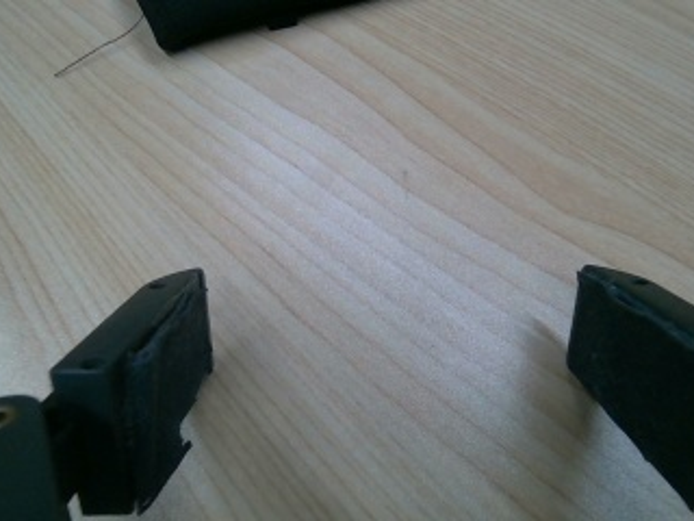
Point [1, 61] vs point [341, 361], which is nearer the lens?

Point [341, 361], it seems.

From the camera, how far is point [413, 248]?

Somewhere near 117 millimeters.

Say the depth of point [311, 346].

I'd estimate 105 millimeters.

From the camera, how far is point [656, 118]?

Its depth is about 138 millimeters.

